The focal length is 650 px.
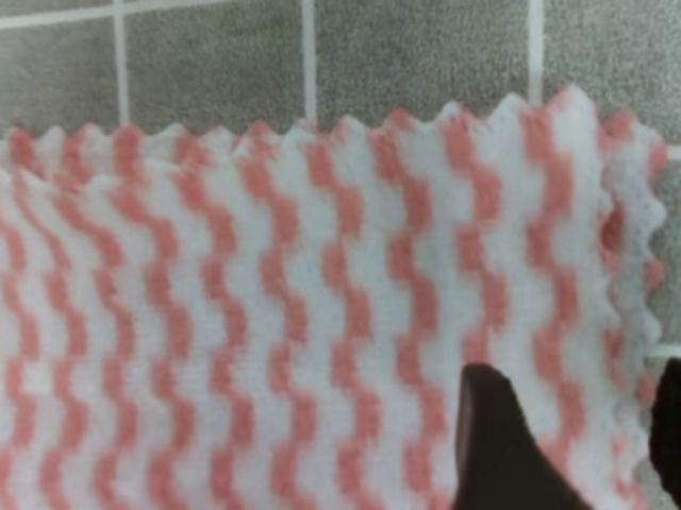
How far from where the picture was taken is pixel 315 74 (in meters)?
0.141

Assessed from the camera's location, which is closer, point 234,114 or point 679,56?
point 679,56

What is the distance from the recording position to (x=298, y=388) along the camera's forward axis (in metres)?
0.144

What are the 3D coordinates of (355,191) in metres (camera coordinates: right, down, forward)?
(0.006, -0.017, 0.136)

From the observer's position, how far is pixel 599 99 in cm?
12.6

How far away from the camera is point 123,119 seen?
0.511 feet

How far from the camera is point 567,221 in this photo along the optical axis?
4.93 inches

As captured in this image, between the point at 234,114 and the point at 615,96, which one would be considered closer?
the point at 615,96

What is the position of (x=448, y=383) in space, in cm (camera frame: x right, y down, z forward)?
(2.5, 2.3, 13.5)

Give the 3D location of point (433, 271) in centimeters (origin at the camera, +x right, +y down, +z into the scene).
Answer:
(2.2, 0.0, 13.4)

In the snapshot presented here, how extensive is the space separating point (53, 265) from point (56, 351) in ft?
0.071

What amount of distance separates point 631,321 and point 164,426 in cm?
10.4

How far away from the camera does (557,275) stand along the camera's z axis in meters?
0.127

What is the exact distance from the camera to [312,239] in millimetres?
140

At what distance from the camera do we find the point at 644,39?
0.122 m

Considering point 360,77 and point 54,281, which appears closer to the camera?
point 360,77

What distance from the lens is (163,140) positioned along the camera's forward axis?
152mm

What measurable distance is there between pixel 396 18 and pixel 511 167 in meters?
0.040

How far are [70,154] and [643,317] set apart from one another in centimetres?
13.3

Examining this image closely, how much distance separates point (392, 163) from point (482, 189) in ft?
0.063
